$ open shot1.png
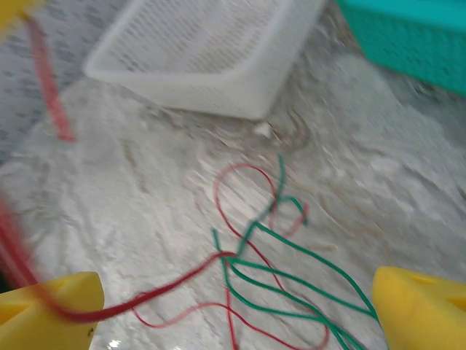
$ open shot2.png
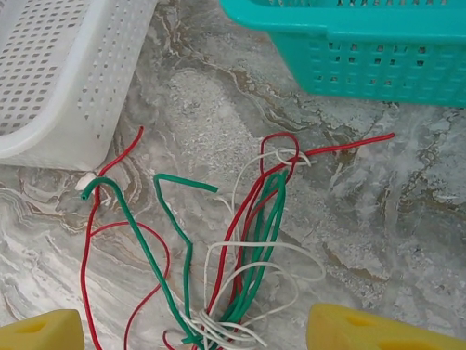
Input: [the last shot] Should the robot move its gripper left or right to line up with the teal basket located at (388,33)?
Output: right
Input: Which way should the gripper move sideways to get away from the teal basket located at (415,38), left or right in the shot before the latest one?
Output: left
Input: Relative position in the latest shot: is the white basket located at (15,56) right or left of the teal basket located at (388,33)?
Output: left
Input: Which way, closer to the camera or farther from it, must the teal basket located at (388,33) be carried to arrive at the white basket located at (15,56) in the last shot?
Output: farther
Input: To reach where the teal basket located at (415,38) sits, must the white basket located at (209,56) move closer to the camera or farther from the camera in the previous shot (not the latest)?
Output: closer
